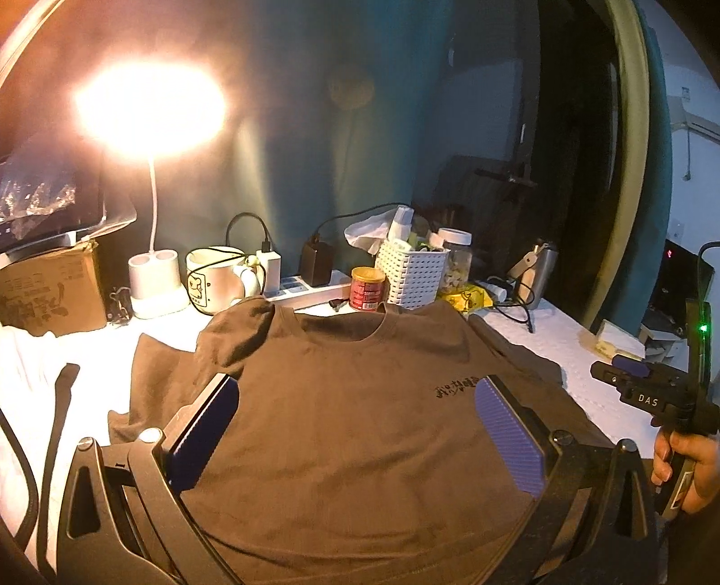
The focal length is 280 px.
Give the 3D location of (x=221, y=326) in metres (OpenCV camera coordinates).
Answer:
(-0.170, 0.034, 0.312)

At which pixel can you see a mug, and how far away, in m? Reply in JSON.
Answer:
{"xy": [216, 279], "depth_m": 0.364}

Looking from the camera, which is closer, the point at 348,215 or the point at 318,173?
the point at 318,173

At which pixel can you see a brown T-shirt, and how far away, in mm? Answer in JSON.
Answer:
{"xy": [351, 405], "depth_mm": 274}

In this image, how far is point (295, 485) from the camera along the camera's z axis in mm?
182

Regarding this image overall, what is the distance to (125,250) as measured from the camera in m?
0.334

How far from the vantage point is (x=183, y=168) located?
1.018 ft

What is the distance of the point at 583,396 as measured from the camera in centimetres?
30.0

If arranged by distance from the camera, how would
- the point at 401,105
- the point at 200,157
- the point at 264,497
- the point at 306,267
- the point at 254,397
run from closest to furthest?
1. the point at 264,497
2. the point at 254,397
3. the point at 200,157
4. the point at 401,105
5. the point at 306,267

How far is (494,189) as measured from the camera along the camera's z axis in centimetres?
64.1

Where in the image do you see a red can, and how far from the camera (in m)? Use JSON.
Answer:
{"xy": [367, 288], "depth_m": 0.450}

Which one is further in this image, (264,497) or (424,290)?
(424,290)

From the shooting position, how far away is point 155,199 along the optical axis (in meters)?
0.316

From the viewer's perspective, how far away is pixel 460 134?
521 millimetres

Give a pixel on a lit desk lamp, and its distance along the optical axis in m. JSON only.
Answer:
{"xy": [153, 279], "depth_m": 0.353}

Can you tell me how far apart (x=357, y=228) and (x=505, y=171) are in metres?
0.482

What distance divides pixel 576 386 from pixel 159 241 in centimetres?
72.4

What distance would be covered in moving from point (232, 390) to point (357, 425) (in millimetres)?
184

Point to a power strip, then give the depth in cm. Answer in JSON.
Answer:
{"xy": [306, 293], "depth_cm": 44.4}

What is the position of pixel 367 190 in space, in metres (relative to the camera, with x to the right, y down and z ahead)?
(0.015, -0.179, 0.432)

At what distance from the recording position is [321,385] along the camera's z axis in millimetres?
294

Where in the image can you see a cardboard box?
[50,288]

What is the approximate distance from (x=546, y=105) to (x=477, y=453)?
102.3cm
